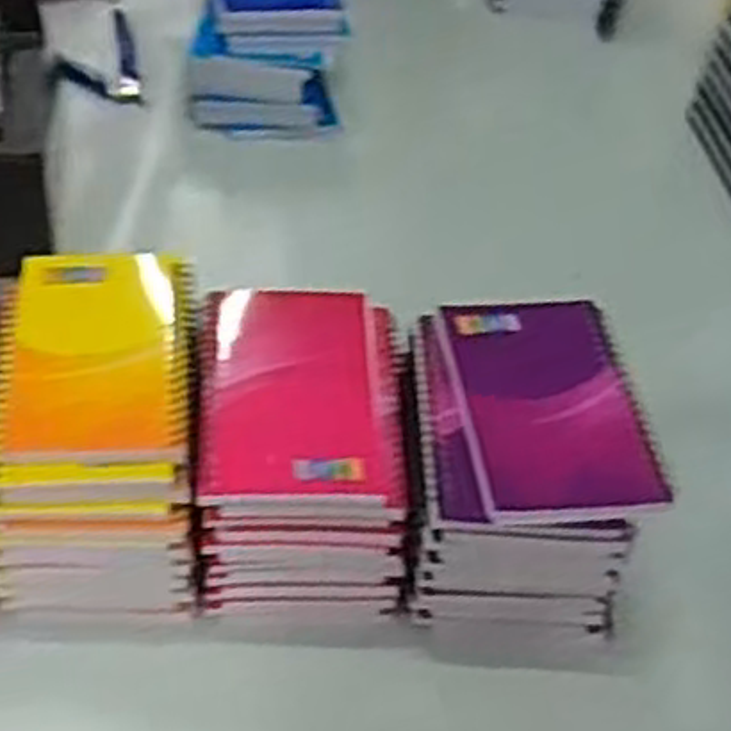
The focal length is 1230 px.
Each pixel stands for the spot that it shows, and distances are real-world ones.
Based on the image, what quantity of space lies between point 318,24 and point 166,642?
1.510ft

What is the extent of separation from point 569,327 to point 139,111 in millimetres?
405

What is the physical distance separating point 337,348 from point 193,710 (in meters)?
0.182

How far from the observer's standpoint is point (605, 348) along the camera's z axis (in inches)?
23.77

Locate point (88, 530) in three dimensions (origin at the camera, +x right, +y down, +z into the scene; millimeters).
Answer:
(-122, 72, 531)

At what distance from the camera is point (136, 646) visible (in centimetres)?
56.2

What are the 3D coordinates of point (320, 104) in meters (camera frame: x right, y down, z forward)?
(-0.033, -0.184, 0.871)

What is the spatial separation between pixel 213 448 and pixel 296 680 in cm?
11.5

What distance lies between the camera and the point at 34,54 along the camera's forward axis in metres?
0.778

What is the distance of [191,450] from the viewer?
544 mm

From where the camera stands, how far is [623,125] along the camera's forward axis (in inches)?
37.42

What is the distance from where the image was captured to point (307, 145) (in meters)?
0.865

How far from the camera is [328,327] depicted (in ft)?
1.997

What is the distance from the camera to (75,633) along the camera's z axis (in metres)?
0.564

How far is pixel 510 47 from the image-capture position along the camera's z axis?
1.010 metres

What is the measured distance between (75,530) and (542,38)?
643 millimetres

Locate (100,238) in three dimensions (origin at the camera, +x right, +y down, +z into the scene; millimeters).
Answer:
(-167, -80, 766)

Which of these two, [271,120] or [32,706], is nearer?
[32,706]

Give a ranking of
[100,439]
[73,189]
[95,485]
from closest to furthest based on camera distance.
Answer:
[95,485], [100,439], [73,189]

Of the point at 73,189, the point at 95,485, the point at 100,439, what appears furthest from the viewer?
the point at 73,189

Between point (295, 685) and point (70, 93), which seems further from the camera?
point (70, 93)

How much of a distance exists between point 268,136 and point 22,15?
18.3 cm
